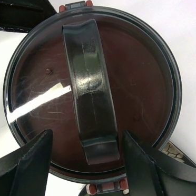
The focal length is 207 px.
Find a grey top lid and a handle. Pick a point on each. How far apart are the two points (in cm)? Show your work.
Grey top lid: pixel (144, 83), depth ≈ 15.3 cm
Handle: pixel (91, 93), depth ≈ 12.0 cm
Offset in the image plane ≈ 4.1 cm
Depth offset = 15.3 - 12.0 = 3.3 cm
Total distance = √(offset in the image plane² + depth offset²) = √(4.1² + 3.3²) = 5.3 cm
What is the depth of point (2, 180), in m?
0.07
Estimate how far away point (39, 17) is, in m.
0.21
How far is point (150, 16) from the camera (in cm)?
42.1
